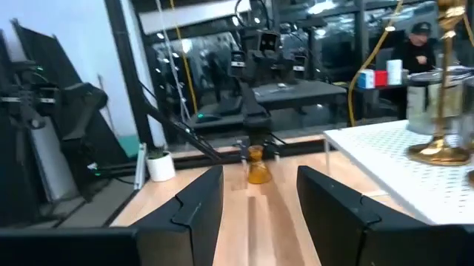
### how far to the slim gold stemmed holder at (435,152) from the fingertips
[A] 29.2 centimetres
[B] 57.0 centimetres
A

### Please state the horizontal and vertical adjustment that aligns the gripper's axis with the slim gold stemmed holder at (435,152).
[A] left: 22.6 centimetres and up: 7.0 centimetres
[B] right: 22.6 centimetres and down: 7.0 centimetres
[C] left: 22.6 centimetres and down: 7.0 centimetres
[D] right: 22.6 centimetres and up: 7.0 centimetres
B

